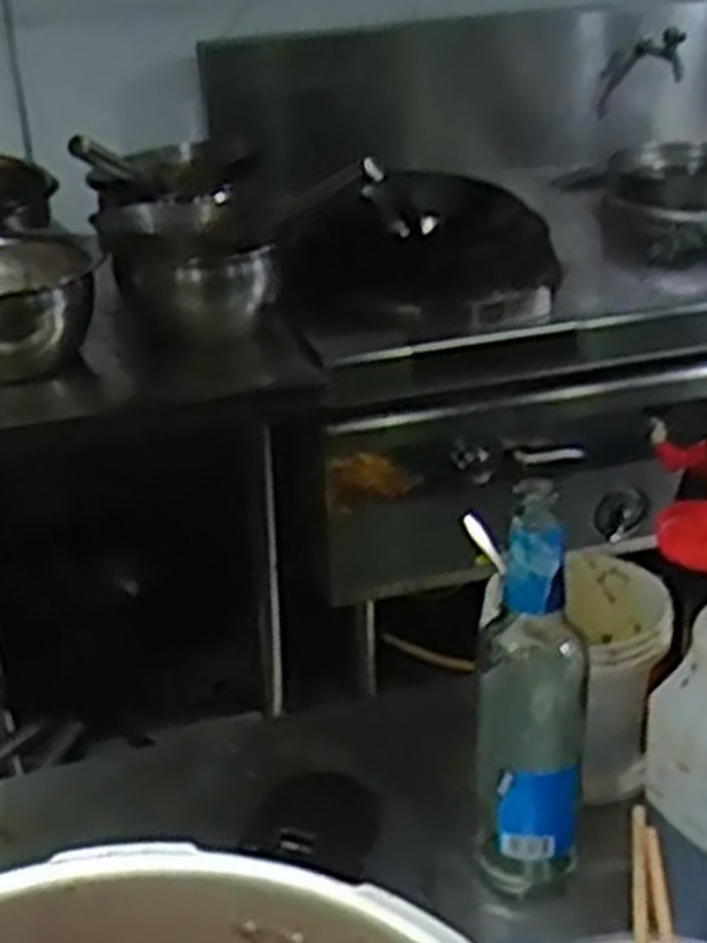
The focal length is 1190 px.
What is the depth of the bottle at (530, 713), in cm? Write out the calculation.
Edges: (535, 478), (522, 897)
Real size ≈ 25.0 cm
Size in pixels = √((535 − 522)² + (897 − 478)²) = 419 px
Depth = focal length × real size ÷ size in pixels = 1190 × 25.0 ÷ 419 = 71.0 cm
